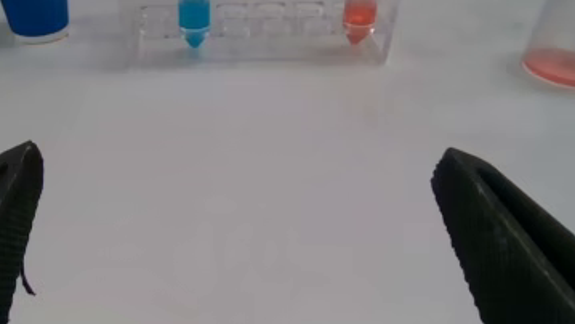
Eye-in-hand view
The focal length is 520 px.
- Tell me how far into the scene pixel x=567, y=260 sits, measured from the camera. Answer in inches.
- About 3.6 inches from the camera.
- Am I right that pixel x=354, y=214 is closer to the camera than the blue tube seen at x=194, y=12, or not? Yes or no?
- yes
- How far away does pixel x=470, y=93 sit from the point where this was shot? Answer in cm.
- Its depth is about 46.2 centimeters.
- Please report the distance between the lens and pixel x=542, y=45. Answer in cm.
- I'd estimate 48.4 centimeters.
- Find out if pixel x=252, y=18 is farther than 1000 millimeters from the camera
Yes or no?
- no
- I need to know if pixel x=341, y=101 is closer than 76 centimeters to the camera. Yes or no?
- yes
